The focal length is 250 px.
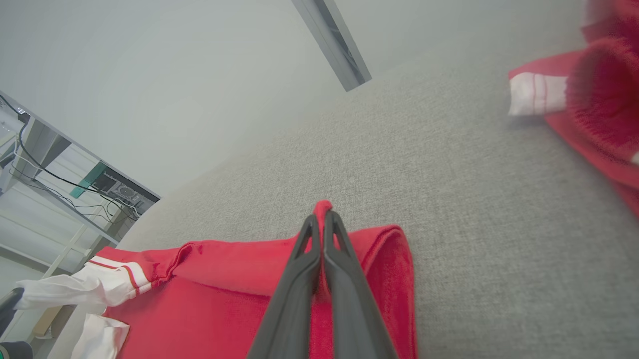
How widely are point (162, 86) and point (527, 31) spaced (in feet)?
2.635

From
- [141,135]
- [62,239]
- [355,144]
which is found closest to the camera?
[355,144]

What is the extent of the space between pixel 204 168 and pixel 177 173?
0.454ft

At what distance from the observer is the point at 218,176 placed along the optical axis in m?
0.403

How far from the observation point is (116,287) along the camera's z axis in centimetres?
25.1

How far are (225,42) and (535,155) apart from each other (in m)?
0.656

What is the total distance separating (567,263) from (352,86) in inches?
23.50

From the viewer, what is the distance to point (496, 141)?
141mm

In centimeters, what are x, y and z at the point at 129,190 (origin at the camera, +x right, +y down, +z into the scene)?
(-113.4, -5.2, 146.1)

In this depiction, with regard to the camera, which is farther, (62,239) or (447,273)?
(62,239)

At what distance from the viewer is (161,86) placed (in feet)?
2.244

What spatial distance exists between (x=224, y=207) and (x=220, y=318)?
14.6cm

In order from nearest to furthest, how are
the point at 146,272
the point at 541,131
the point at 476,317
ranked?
the point at 476,317
the point at 541,131
the point at 146,272

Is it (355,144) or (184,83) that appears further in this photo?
(184,83)

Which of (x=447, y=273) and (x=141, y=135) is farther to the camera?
(x=141, y=135)

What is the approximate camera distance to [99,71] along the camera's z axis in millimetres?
674

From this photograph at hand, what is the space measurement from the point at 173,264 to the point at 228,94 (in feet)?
1.825

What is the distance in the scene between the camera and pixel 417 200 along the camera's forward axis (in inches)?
5.78

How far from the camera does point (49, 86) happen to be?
28.72 inches

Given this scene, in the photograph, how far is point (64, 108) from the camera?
2.596ft

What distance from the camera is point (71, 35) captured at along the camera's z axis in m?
0.603

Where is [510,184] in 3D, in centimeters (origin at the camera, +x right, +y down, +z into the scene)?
(9.7, -0.8, 12.1)

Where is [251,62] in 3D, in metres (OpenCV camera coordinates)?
(-0.162, -0.334, 0.597)
